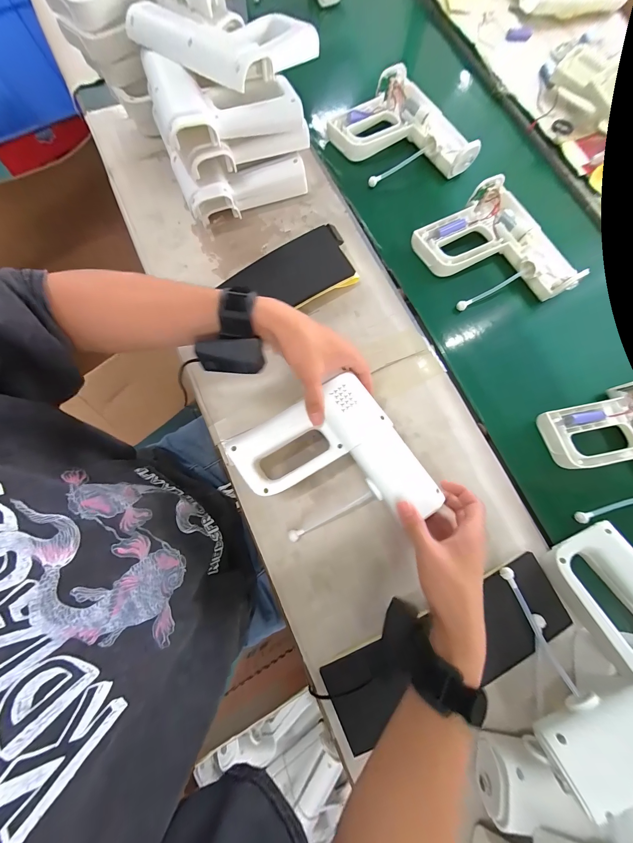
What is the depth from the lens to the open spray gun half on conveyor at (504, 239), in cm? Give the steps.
Edges: (478, 185), (572, 289)
Physical size across the view ~ 21.9 cm
Size in the image = sqrt((572 - 478)**2 + (289 - 185)**2) = 140 px
Focal length ~ 290 px
Distance = focal length * physical size / size in the image = 290 * 21.9 / 140 = 45.4 cm
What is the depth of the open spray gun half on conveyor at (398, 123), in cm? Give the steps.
Edges: (381, 73), (471, 165)
Physical size across the view ~ 22.2 cm
Size in the image = sqrt((471 - 381)**2 + (165 - 73)**2) = 129 px
Distance = focal length * physical size / size in the image = 290 * 22.2 / 129 = 49.9 cm
